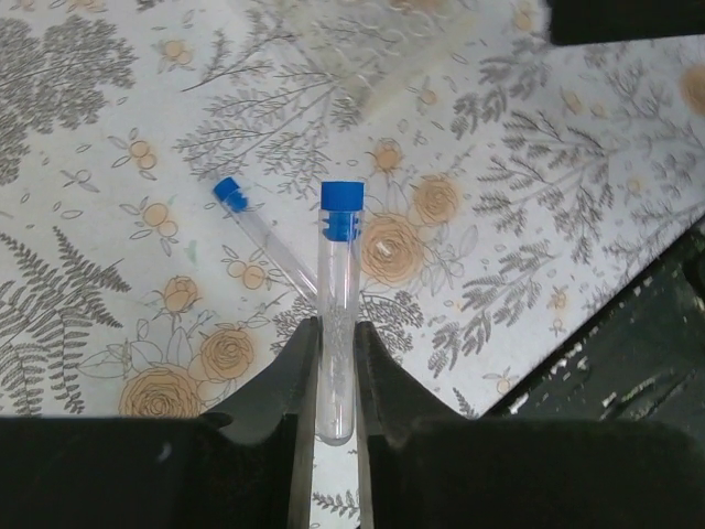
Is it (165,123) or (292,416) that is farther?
(165,123)

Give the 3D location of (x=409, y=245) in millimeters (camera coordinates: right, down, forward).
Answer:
(33, -11, 275)

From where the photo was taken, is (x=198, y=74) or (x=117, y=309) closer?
(x=117, y=309)

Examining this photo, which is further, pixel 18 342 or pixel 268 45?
pixel 268 45

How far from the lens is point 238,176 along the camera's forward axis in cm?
26.0

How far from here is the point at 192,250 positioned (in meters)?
0.250

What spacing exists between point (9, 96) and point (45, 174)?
4.6 centimetres

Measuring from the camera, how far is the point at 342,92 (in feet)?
0.915

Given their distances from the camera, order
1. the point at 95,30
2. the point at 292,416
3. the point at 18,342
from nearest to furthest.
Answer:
1. the point at 292,416
2. the point at 18,342
3. the point at 95,30

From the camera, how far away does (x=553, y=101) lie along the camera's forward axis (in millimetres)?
308

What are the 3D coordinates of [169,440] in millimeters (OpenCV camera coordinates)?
(-13, 12, 32)

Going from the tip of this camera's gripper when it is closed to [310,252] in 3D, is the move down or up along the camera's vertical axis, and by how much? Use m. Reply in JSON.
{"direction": "up", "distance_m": 0.027}

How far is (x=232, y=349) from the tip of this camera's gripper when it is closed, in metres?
0.117

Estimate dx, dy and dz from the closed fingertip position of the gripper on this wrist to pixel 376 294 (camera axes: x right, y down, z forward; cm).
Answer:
(1.7, -0.3, 11.7)

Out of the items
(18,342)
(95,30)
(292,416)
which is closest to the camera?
(292,416)

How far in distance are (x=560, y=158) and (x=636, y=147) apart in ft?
0.193

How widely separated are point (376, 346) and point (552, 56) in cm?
28.0

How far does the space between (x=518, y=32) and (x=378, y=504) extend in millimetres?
328

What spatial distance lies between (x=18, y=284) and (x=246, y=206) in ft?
0.390

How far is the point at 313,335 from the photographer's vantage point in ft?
0.417

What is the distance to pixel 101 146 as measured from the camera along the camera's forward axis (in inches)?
9.73

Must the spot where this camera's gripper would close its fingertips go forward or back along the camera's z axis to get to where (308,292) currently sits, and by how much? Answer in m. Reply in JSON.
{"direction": "forward", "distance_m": 0.110}

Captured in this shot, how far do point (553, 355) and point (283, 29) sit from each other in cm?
25.1

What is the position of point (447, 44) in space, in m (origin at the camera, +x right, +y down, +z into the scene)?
(0.059, -0.138, 0.297)

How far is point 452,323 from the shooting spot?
27.4 cm

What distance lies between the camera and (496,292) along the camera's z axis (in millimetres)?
282

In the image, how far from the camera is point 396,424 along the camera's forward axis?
71mm
